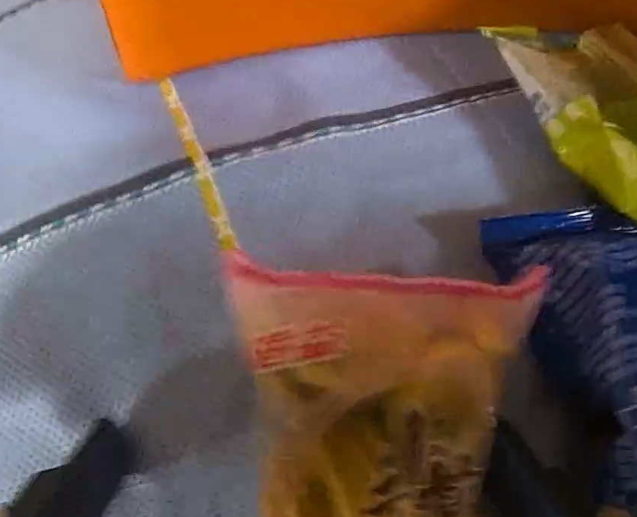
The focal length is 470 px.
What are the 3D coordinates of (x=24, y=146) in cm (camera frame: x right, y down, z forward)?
(-11.0, -4.5, 14.7)

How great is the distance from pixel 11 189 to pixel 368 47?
0.493ft

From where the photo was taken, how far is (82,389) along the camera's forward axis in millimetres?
113

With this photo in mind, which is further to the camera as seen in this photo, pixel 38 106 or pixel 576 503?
pixel 38 106

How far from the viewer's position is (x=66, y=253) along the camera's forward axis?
13.1 cm

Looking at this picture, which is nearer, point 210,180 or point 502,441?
point 502,441

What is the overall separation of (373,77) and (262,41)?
46mm

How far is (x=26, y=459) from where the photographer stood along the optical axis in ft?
0.335

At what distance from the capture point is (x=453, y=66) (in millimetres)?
184

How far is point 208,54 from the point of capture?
162 mm

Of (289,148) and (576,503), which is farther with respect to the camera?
(289,148)

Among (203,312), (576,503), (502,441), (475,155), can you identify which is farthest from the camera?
(475,155)

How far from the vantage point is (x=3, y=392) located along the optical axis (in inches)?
4.31

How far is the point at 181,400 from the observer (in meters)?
0.115

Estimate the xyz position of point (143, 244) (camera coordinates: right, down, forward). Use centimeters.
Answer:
(-5.3, -0.5, 13.4)

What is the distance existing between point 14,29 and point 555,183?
0.262 m

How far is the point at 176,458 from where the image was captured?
0.354ft

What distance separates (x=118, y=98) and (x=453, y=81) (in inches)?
5.27

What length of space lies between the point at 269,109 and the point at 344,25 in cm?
5.0

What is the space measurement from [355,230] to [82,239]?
8.6 cm

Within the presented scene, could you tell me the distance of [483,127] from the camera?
0.170 metres

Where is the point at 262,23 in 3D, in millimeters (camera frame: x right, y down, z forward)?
(-20, -88, 157)

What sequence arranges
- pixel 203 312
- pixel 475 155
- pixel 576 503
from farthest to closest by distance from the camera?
pixel 475 155 → pixel 203 312 → pixel 576 503
